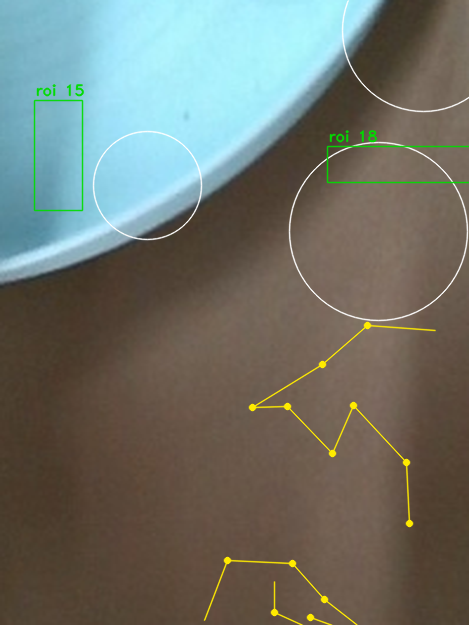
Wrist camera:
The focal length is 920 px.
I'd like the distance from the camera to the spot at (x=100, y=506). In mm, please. The camera is separated from the spot at (x=100, y=506) by 160 millimetres.
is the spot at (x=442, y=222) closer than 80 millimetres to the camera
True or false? false
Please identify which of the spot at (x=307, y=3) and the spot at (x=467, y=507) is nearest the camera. For the spot at (x=307, y=3) versus the spot at (x=467, y=507), closer to the camera is the spot at (x=467, y=507).
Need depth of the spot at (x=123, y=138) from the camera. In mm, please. The range from the camera to the spot at (x=123, y=138) is 164 millimetres.
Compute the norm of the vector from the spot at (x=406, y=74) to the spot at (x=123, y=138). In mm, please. A string stretched from the spot at (x=406, y=74) to the spot at (x=123, y=138) would measure 51 millimetres.
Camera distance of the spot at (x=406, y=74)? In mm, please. From the viewpoint of this photo, the spot at (x=406, y=74) is 157 millimetres away.
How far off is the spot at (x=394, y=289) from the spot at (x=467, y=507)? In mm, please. In the real scene, the spot at (x=467, y=507) and the spot at (x=394, y=289) are separated by 37 millimetres, point to point.
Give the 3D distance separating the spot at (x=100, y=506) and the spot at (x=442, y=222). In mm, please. A straight line from the spot at (x=100, y=506) to the spot at (x=442, y=222) would be 76 millimetres long.
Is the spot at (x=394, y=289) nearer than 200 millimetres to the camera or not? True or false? true
